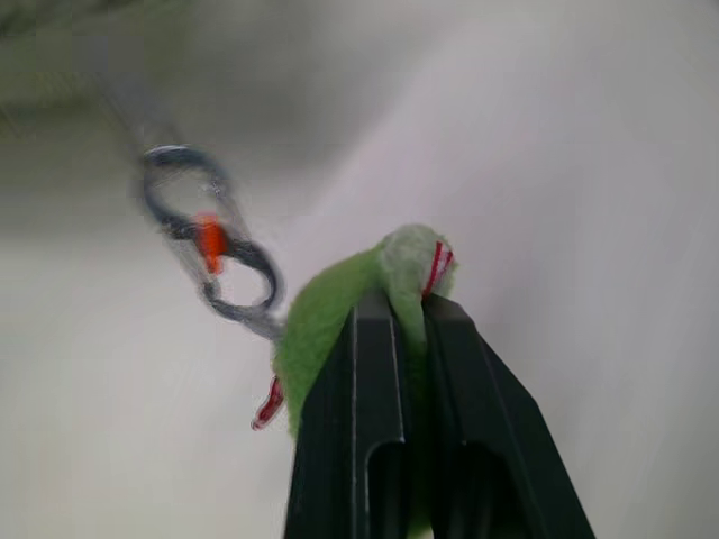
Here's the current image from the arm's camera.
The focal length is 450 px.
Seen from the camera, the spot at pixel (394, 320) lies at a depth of 75 mm.
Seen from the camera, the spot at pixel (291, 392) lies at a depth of 93 mm.
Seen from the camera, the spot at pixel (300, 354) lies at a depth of 93 mm.
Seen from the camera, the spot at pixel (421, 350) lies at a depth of 75 mm.
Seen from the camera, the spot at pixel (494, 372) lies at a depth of 69 mm.
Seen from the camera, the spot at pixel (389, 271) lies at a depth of 88 mm.
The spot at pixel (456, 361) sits 68 mm from the camera.
